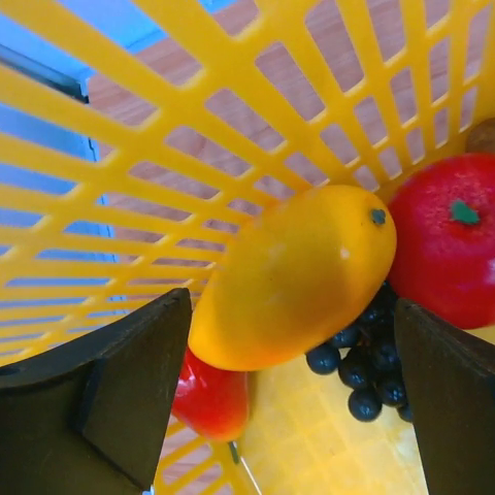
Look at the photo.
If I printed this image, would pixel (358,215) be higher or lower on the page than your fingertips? higher
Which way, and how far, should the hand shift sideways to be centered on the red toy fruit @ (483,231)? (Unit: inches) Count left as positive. -2.9
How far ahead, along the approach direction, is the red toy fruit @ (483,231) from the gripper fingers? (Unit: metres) 0.024
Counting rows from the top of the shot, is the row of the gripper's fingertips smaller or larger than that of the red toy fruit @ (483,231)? larger
